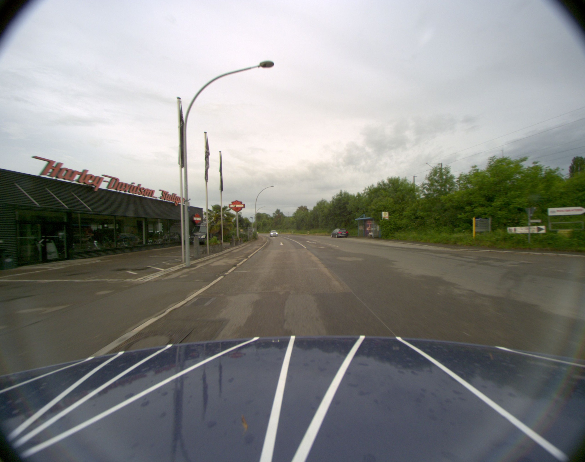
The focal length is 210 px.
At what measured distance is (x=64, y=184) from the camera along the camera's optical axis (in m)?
11.1

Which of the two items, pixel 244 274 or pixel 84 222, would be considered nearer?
pixel 244 274

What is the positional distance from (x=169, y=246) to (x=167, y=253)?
17.3 feet

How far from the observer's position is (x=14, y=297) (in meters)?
5.37

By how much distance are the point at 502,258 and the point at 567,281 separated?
4770 millimetres

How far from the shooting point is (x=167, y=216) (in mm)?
19157

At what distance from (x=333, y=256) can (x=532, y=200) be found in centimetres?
1587

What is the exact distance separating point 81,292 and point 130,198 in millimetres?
12124

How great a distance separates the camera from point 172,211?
20.0m

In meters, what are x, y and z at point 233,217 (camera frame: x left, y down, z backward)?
(5.53, -1.49, -18.78)

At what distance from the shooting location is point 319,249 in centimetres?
1656

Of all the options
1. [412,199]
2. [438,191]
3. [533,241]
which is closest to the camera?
[533,241]

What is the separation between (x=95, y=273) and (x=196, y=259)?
13.6ft

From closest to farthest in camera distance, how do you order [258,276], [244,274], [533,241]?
[258,276] < [244,274] < [533,241]

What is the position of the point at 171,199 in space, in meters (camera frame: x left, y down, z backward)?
(11.66, -3.20, -19.63)

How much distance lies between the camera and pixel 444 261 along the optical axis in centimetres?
925

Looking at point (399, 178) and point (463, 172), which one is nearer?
point (463, 172)

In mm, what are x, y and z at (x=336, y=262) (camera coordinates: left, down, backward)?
(-2098, 1397, -9975)

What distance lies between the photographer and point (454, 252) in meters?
12.2

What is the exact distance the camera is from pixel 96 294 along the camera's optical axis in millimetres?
5585

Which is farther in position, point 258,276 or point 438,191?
point 438,191

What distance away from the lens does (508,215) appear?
15.1 m

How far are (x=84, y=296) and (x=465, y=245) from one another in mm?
21088
